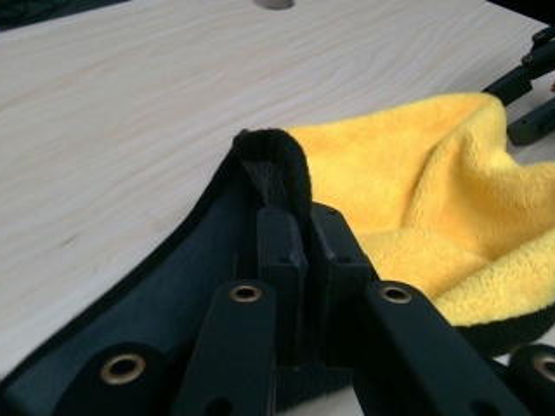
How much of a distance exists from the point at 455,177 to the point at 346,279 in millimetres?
203

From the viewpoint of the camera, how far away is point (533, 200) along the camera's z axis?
21.9cm

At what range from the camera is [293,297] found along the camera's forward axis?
8.0 centimetres

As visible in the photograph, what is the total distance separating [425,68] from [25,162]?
0.355m

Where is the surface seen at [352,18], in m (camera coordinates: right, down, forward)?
(0.085, -0.216, 0.430)

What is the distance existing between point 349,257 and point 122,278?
15.3 cm

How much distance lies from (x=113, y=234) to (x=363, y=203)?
0.152 metres

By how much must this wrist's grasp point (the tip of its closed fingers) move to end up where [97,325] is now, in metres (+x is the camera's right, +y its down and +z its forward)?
(-0.092, 0.049, 0.064)

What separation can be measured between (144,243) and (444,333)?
18.2 cm

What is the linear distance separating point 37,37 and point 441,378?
0.421 m

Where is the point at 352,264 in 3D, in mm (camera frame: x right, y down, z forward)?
(15, 12, 78)

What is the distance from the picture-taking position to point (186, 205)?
0.233m

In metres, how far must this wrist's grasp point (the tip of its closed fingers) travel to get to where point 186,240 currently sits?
0.110

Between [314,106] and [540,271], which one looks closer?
[540,271]

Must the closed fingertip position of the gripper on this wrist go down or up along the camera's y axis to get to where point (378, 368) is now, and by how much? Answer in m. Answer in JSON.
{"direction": "down", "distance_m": 0.022}

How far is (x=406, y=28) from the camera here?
0.428 metres

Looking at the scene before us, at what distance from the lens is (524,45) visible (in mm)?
429

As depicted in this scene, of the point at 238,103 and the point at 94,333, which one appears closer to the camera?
the point at 94,333

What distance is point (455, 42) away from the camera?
416 mm

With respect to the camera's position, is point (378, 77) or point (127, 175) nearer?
point (127, 175)

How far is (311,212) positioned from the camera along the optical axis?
0.110 metres

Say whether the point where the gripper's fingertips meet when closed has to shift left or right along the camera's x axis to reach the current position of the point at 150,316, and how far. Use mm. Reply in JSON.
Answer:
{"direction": "left", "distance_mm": 68}

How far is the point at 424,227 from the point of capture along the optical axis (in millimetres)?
234

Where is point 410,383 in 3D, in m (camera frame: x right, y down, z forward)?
(0.019, 0.025, 0.054)

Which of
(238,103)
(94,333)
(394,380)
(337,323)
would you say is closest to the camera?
(394,380)

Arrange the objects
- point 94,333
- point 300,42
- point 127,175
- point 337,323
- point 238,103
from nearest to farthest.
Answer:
1. point 337,323
2. point 94,333
3. point 127,175
4. point 238,103
5. point 300,42

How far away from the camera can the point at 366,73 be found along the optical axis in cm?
35.5
